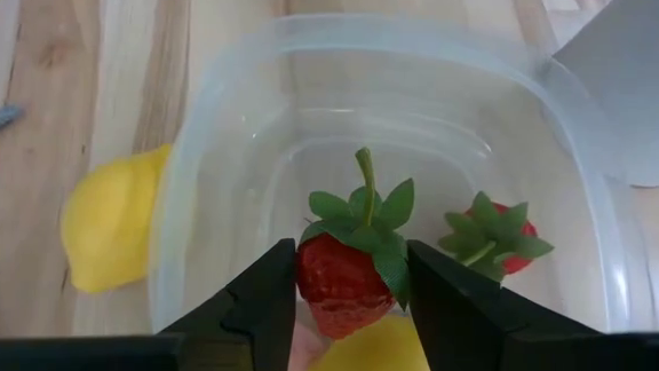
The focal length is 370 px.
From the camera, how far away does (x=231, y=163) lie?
167 mm

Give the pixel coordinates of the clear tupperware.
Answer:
(235, 124)

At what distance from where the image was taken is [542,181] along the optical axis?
0.575 ft

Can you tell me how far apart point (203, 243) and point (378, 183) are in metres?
0.086

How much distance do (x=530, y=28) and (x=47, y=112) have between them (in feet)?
0.895

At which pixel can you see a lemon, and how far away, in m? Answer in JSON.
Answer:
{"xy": [110, 227], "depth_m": 0.126}

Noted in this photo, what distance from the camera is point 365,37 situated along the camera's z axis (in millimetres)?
160

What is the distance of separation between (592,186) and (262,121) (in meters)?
0.143

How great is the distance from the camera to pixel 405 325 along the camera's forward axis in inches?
5.03

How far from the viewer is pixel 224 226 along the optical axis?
166 millimetres

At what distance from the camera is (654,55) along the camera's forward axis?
0.156 m

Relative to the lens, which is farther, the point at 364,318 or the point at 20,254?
the point at 20,254

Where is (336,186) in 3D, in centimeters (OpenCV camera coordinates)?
(0.3, 0.0, 17.8)

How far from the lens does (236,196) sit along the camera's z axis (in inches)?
6.63

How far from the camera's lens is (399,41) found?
6.39 inches

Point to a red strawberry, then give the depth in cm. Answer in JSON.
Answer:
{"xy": [338, 282], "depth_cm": 9.4}

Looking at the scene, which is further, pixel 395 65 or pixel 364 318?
pixel 395 65

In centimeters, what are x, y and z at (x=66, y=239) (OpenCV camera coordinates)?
(-9.1, 1.9, 12.6)

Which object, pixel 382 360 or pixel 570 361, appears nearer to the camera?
pixel 570 361

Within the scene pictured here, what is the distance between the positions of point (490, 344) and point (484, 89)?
5.51 inches
